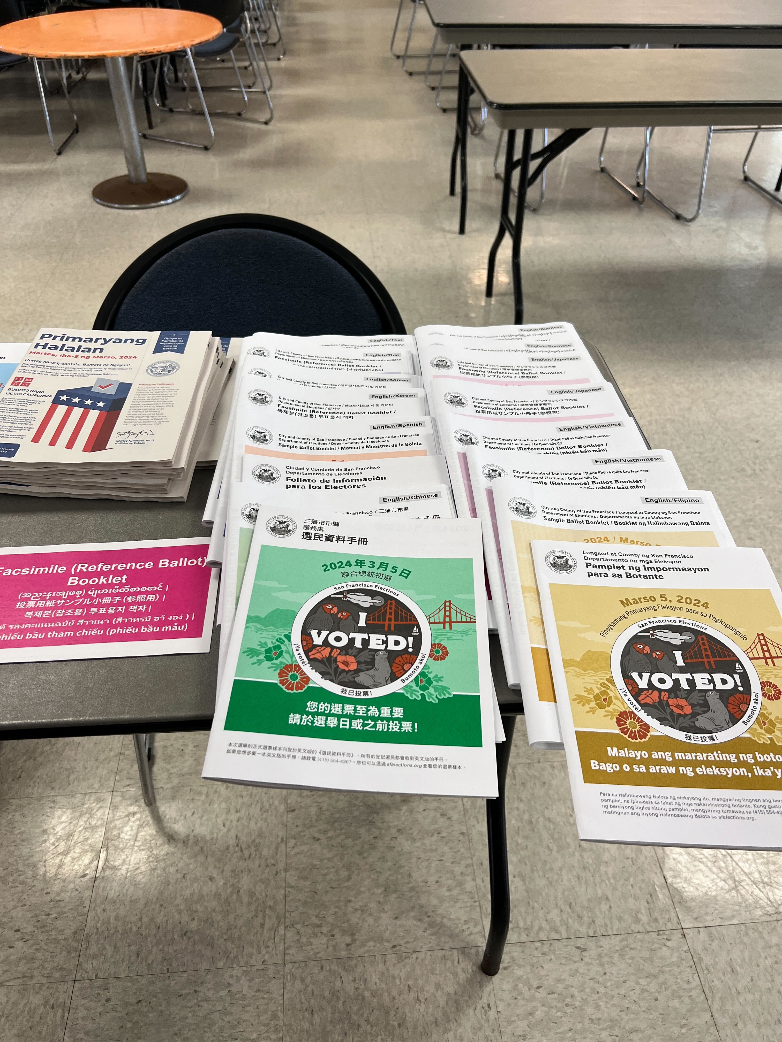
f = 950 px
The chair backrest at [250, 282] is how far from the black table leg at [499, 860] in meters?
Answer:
around 0.96 m
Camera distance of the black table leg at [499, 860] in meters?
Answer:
around 1.23 m
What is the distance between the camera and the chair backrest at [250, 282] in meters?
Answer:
around 1.55 m
